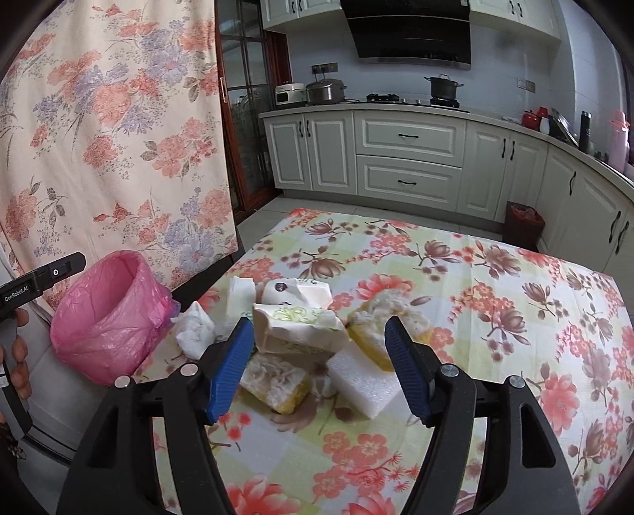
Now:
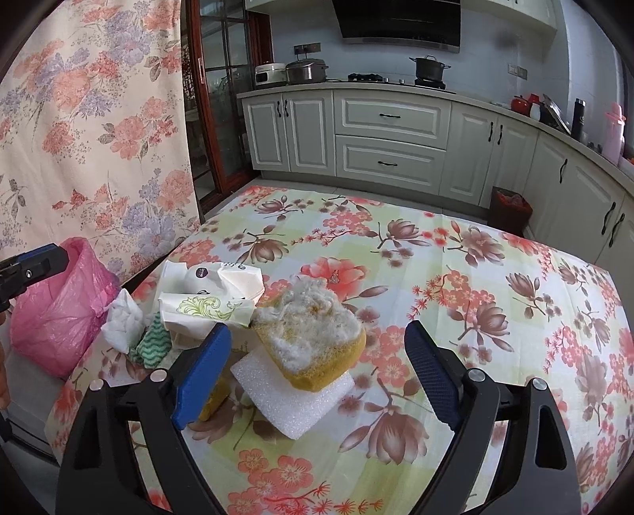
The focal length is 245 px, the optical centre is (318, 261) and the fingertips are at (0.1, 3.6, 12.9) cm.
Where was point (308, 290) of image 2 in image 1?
[389, 297]
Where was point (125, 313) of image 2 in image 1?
[197, 324]
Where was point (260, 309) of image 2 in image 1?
[356, 313]
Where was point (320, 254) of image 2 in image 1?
[373, 271]
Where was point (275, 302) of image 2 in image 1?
[366, 308]
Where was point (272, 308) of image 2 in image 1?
[365, 312]
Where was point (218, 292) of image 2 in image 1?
[299, 303]
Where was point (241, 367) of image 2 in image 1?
[334, 363]
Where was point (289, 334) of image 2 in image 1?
[380, 330]
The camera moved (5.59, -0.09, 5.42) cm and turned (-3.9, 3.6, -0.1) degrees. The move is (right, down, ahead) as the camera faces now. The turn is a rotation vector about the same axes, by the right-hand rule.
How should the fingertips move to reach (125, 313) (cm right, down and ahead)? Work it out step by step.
Match in image 1: (197, 324)
Lens distortion: too large to triangulate
Depth by eye ≈ 20.6 cm
Right of the camera ≈ -21.6 cm
Down from the camera ≈ 5.8 cm
From the fingertips = (right, down, depth) − fingertips = (-21.6, 5.8, 20.6) − (0.1, 3.6, 12.9) = (-21.7, 2.2, 7.7) cm
Between the fingers? no
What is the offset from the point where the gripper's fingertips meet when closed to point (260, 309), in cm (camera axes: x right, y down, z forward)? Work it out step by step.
Match in image 1: (356, 313)
Lens distortion: small
With the camera's turn undone = (356, 313) rotated by (3.9, -3.6, 0.1) degrees = (340, 296)
Shift in x = 340 − 260 = 80 px
Pixels from centre = 340 − 318 = 22 px
Depth = (focal length × move right − pixels from centre × move ahead) ÷ shift = (245 × 5.59 − 22 × 5.42) ÷ 80 = (1369.55 − 119.24) ÷ 80 = 1250.31 ÷ 80 = 15.6 cm
Right of the camera ≈ -3.8 cm
Down from the camera ≈ 3.2 cm
From the fingertips = (right, down, depth) − fingertips = (-3.8, 3.2, 15.6) − (0.1, 3.6, 12.9) = (-3.9, -0.4, 2.7) cm
Between the fingers? no
